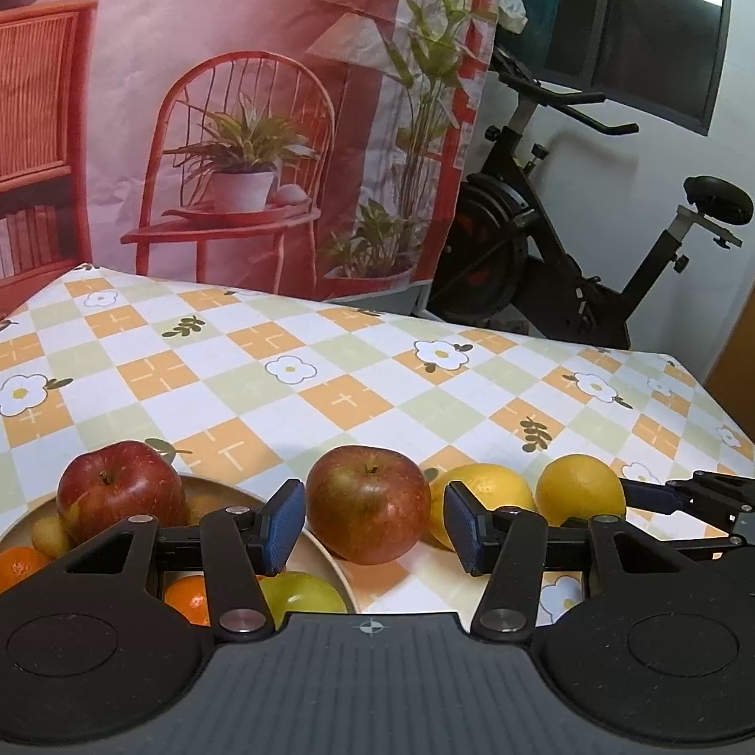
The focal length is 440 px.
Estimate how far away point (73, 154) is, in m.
0.507
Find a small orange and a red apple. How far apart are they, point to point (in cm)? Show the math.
Small orange: pixel (14, 564), depth ≈ 13.9 cm
Red apple: pixel (366, 497), depth ≈ 20.3 cm
Gap in the image plane ≈ 16.2 cm
Depth gap = 20.3 - 13.9 = 6.4 cm
Total distance = √(gap in the image plane² + depth gap²) = √(16.2² + 6.4²) = 17.4 cm
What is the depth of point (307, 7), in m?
0.610
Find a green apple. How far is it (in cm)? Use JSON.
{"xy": [293, 590], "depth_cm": 16.4}
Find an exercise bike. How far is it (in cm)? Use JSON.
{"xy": [487, 270], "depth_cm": 134.3}
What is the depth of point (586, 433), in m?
0.369
